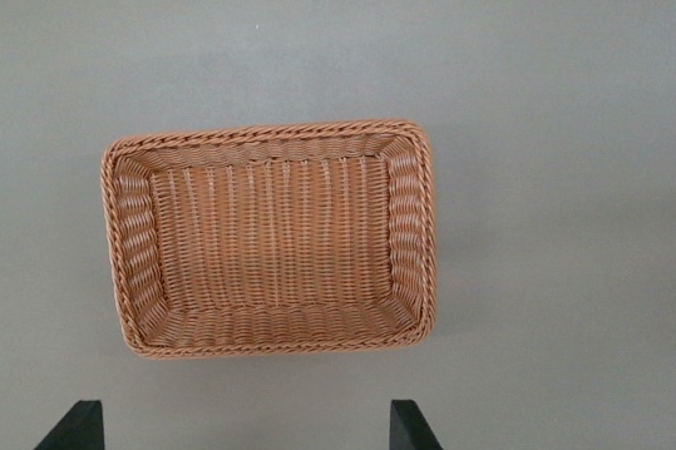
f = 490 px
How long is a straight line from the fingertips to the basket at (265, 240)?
41.0 centimeters

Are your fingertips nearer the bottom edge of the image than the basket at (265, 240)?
yes

